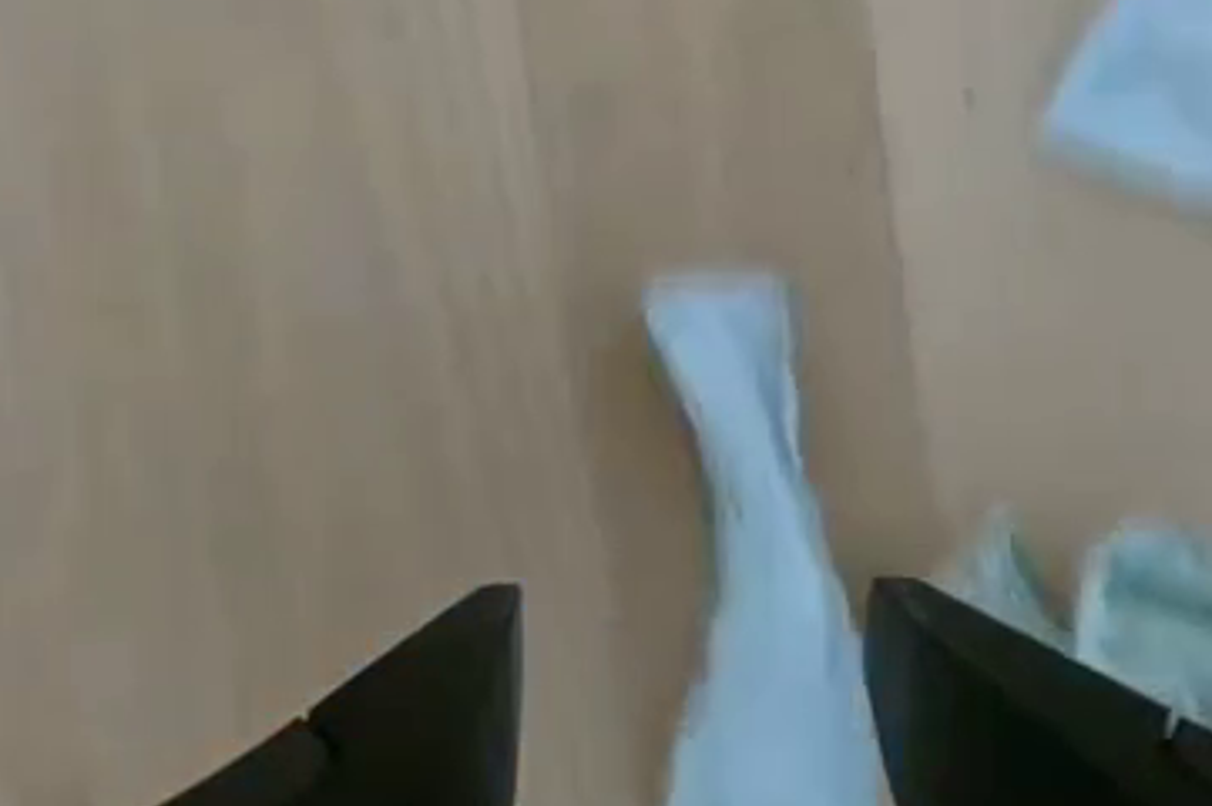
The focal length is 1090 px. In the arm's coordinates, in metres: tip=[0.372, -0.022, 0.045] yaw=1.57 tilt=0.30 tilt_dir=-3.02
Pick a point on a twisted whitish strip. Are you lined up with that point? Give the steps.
Twisted whitish strip: pixel (757, 572)
Where the gripper would land: (675, 546)
Gap right in the picture ≈ 0.011 m
Gap up in the picture ≈ -0.004 m
Picture right, in the arm's axes = (cos(yaw), sin(yaw)) = (cos(1.57), sin(1.57)) = (0.001, 1.000)
Picture up, in the arm's axes = (-sin(yaw), cos(yaw)) = (-1.000, 0.001)
Move = gap right * picture right + gap up * picture up = 0.011 * (0.001, 1.000) + (-0.004) * (-1.000, 0.001) = (0.004, 0.011) m
New position = tip + move = (0.372, -0.022) + (0.004, 0.011) = (0.376, -0.011) m
Distance to move = sqrt(0.004^2 + 0.011^2) = 0.012 m
Lined up (within 0.02 m)? 0.012 < 0.02, so yes
